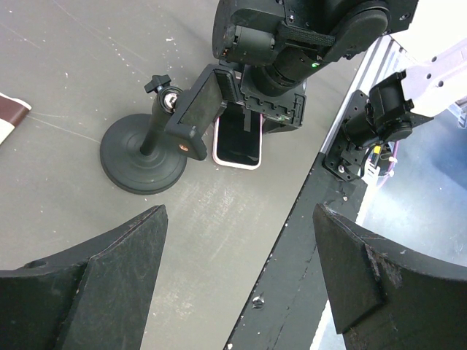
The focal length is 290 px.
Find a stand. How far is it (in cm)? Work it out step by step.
Position in the image: (141, 160)
Opposite edges: (126, 116), (184, 168)
Apparent size = sqrt((184 - 126)^2 + (168 - 116)^2) = 78 px
Real size ≈ 10.5 cm
Distance = focal length * real size / apparent size = 290 * 10.5 / 78 = 39.0 cm
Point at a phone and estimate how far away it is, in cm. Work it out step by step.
Position in the image: (237, 142)
Opposite edges: (214, 134), (261, 138)
Apparent size = sqrt((261 - 214)^2 + (138 - 134)^2) = 47 px
Real size ≈ 7.7 cm
Distance = focal length * real size / apparent size = 290 * 7.7 / 47 = 47.5 cm
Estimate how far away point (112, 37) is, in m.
0.414
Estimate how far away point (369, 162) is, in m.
0.545
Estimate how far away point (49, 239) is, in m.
0.326
